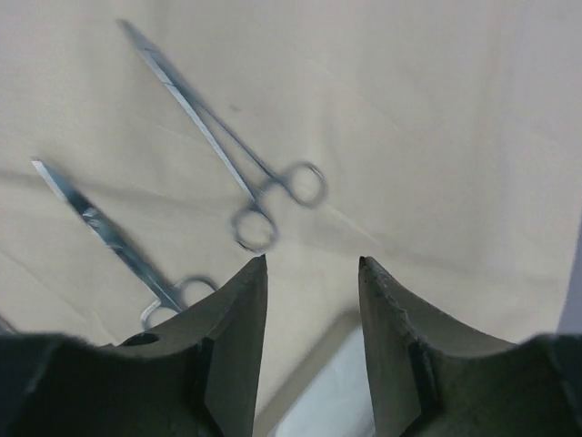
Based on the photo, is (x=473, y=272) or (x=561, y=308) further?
(x=561, y=308)

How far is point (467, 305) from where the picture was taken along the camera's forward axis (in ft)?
1.01

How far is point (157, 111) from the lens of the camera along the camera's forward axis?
0.24 meters

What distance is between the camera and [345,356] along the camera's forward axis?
0.947 feet

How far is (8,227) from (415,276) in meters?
0.27

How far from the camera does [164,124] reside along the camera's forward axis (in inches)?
9.72

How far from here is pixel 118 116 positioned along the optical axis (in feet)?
0.79

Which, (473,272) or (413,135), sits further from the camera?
(473,272)

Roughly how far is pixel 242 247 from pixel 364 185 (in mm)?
95

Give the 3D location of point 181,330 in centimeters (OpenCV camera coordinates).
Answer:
(-2.2, 2.3, 8.0)

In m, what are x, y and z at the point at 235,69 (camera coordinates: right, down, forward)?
(-0.034, -0.094, 0.252)

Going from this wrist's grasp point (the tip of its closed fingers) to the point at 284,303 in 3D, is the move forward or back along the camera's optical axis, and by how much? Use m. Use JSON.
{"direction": "forward", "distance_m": 0.125}

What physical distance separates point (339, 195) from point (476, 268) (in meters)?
0.13

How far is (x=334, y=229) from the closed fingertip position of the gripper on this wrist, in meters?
0.13

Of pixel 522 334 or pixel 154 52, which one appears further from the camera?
pixel 522 334

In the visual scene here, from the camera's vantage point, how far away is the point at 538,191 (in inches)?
12.23

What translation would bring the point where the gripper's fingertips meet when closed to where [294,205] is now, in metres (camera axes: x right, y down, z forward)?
(-0.006, -0.026, 0.119)

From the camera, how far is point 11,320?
242mm

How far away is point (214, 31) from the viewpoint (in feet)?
0.81

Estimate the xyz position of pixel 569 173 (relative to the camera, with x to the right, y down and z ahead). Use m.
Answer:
(0.236, -0.038, 0.315)

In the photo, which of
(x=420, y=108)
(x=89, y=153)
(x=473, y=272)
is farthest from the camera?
(x=473, y=272)

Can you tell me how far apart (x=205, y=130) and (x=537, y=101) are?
260 mm

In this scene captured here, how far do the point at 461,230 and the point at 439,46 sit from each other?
13.8 cm

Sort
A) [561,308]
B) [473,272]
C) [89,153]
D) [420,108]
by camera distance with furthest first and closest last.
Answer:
1. [561,308]
2. [473,272]
3. [420,108]
4. [89,153]

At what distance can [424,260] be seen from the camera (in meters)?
0.29

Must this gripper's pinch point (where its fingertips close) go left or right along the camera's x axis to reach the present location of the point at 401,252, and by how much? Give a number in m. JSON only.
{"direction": "right", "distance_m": 0.074}

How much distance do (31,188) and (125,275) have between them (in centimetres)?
7.2
